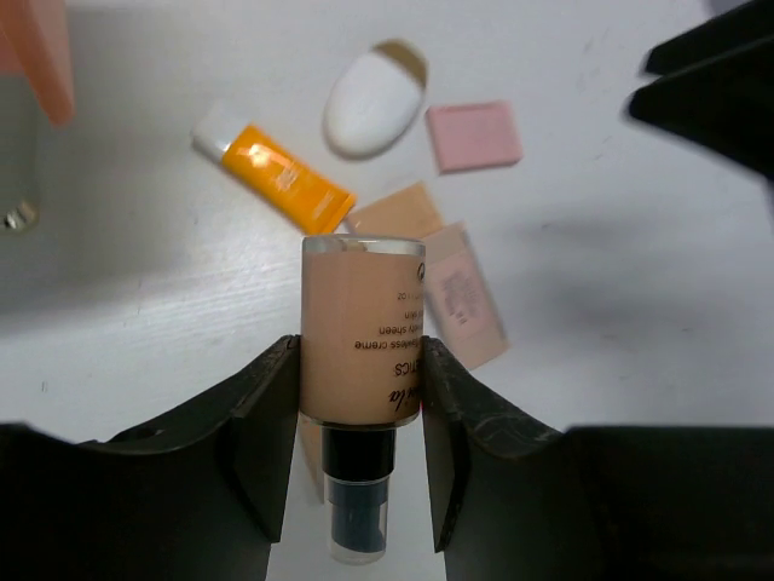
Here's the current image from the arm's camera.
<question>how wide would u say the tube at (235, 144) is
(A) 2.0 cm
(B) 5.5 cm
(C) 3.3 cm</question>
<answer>(C) 3.3 cm</answer>
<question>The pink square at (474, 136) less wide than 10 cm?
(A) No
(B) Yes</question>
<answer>(B) Yes</answer>
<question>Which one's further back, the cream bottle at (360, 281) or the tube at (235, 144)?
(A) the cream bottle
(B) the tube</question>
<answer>(B) the tube</answer>
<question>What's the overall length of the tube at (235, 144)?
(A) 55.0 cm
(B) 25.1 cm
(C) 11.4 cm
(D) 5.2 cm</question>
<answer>(C) 11.4 cm</answer>
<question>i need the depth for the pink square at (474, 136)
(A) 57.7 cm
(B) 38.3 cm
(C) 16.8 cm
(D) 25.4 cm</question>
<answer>(B) 38.3 cm</answer>
